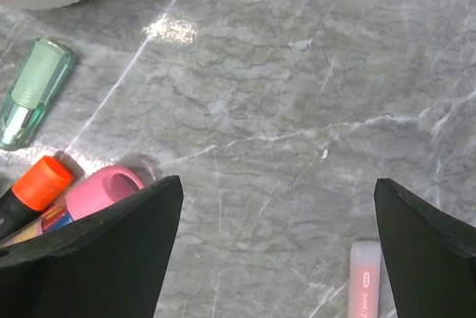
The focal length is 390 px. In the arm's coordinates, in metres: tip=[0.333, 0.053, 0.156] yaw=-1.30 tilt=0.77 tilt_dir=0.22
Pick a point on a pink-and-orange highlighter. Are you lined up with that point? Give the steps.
Pink-and-orange highlighter: pixel (360, 317)
Going straight down, the gripper lands at: (275, 140)
Offset right in the picture ≈ 0.065 m
Offset up in the picture ≈ -0.139 m
Picture right, in the arm's axes = (cos(yaw), sin(yaw)) = (cos(-1.30), sin(-1.30)) = (0.267, -0.964)
Picture up, in the arm's axes = (-sin(yaw), cos(yaw)) = (0.964, 0.267)
Move = offset right × picture right + offset up × picture up = 0.065 × (0.267, -0.964) + (-0.139) × (0.964, 0.267) = (-0.117, -0.100) m
Target = tip + move = (0.333, 0.053) + (-0.117, -0.100) = (0.216, -0.047) m
Length of the move = √((-0.117)² + (-0.100)²) = 0.154 m
Lined up (within 0.02 m)? 0.154 ≥ 0.02, so no
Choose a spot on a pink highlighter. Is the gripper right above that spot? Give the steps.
Pink highlighter: pixel (104, 192)
Going straight down, the gripper lands at: (275, 140)
Offset right in the picture ≈ -0.112 m
Offset up in the picture ≈ -0.028 m
Picture right, in the arm's axes = (cos(yaw), sin(yaw)) = (cos(-1.30), sin(-1.30)) = (0.267, -0.964)
Picture up, in the arm's axes = (-sin(yaw), cos(yaw)) = (0.964, 0.267)
Move = offset right × picture right + offset up × picture up = -0.112 × (0.267, -0.964) + (-0.028) × (0.964, 0.267) = (-0.057, 0.100) m
Target = tip + move = (0.333, 0.053) + (-0.057, 0.100) = (0.276, 0.153) m
Length of the move = √((-0.057)² + 0.100²) = 0.115 m
Lined up (within 0.02 m)? 0.115 ≥ 0.02, so no
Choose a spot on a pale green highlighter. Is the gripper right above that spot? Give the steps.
Pale green highlighter: pixel (33, 90)
Going straight down, the gripper lands at: (275, 140)
Offset right in the picture ≈ -0.168 m
Offset up in the picture ≈ 0.038 m
Picture right, in the arm's axes = (cos(yaw), sin(yaw)) = (cos(-1.30), sin(-1.30)) = (0.267, -0.964)
Picture up, in the arm's axes = (-sin(yaw), cos(yaw)) = (0.964, 0.267)
Move = offset right × picture right + offset up × picture up = -0.168 × (0.267, -0.964) + 0.038 × (0.964, 0.267) = (-0.008, 0.172) m
Target = tip + move = (0.333, 0.053) + (-0.008, 0.172) = (0.325, 0.225) m
Length of the move = √((-0.008)² + 0.172²) = 0.172 m
Lined up (within 0.02 m)? 0.172 ≥ 0.02, so no
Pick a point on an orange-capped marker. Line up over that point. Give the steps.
Orange-capped marker: pixel (21, 200)
Going straight down, the gripper lands at: (275, 140)
Offset right in the picture ≈ -0.181 m
Offset up in the picture ≈ -0.039 m
Picture right, in the arm's axes = (cos(yaw), sin(yaw)) = (cos(-1.30), sin(-1.30)) = (0.267, -0.964)
Picture up, in the arm's axes = (-sin(yaw), cos(yaw)) = (0.964, 0.267)
Move = offset right × picture right + offset up × picture up = -0.181 × (0.267, -0.964) + (-0.039) × (0.964, 0.267) = (-0.086, 0.164) m
Target = tip + move = (0.333, 0.053) + (-0.086, 0.164) = (0.247, 0.217) m
Length of the move = √((-0.086)² + 0.164²) = 0.185 m
Lined up before moving (within 0.02 m)? 0.185 ≥ 0.02, so no
